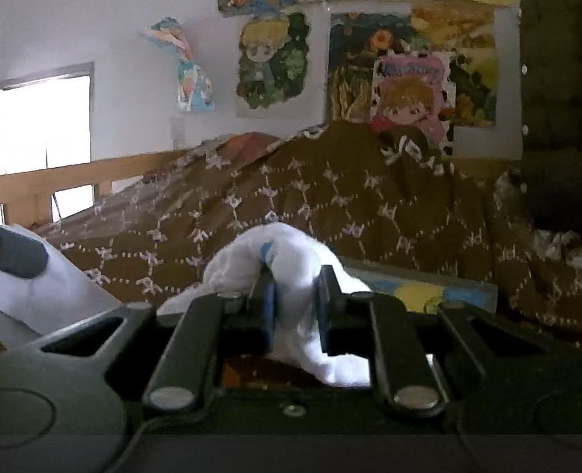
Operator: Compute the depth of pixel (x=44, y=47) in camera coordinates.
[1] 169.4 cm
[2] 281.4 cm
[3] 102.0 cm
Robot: 1
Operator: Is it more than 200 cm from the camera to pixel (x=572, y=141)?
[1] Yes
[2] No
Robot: 2
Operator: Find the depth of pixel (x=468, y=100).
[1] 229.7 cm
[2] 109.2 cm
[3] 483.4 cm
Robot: 2
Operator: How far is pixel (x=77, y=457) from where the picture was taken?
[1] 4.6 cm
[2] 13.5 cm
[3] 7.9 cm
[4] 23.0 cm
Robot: 1
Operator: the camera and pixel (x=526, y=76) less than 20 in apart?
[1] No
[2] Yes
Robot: 1
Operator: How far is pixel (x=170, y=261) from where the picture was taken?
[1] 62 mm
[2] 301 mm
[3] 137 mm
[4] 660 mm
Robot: 4
